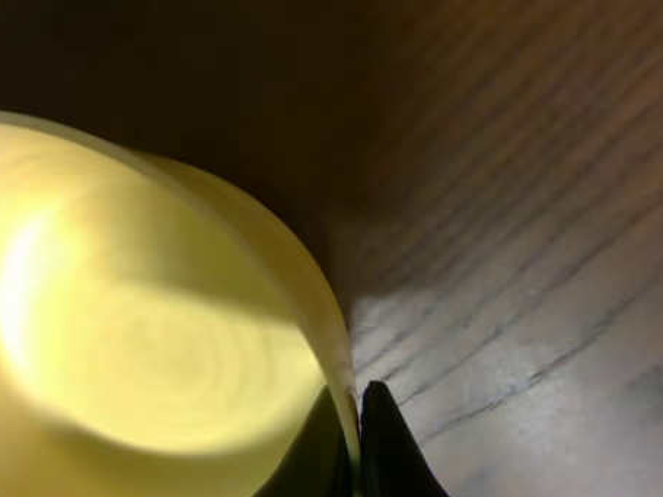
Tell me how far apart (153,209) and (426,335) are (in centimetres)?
7.5

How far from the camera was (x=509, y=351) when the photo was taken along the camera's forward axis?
12.1cm

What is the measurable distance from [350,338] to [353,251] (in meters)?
0.024

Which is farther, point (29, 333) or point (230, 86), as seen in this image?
point (29, 333)

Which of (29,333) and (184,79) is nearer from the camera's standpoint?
(184,79)

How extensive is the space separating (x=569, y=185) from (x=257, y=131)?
0.242 feet

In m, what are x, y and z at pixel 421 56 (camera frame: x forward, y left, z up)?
(0.103, -0.020, 0.042)

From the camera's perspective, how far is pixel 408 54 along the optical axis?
0.103 meters

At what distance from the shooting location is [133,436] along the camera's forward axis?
0.138 m

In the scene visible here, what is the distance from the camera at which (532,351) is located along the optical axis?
0.396 feet

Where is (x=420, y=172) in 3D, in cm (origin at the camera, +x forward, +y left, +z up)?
(11.0, -2.1, 1.8)

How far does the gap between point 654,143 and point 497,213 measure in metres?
0.038

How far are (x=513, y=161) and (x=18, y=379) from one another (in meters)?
0.143

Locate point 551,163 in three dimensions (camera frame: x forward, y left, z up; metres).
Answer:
(0.107, -0.051, 0.019)

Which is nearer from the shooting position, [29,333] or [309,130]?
[309,130]

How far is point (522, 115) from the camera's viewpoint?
0.104m

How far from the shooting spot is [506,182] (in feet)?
0.357

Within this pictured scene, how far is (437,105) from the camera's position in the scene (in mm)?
105

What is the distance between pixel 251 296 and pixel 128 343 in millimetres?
38

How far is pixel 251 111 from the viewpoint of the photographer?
0.110 metres

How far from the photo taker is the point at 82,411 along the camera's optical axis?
13.7 cm
